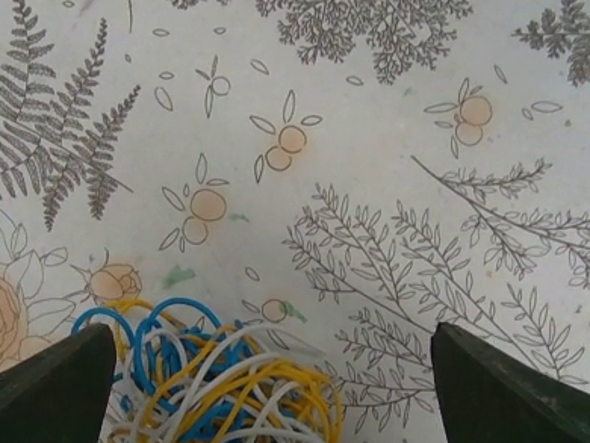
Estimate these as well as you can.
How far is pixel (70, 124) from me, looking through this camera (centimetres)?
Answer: 21.5 cm, roughly.
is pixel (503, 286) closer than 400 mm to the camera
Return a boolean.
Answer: True
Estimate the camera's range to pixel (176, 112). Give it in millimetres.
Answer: I'd say 210 mm.
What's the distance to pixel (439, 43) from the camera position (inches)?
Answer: It's 7.9 in away.
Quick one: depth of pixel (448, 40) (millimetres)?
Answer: 201 mm.
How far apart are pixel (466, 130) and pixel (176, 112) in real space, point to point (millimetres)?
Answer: Looks like 99 mm.
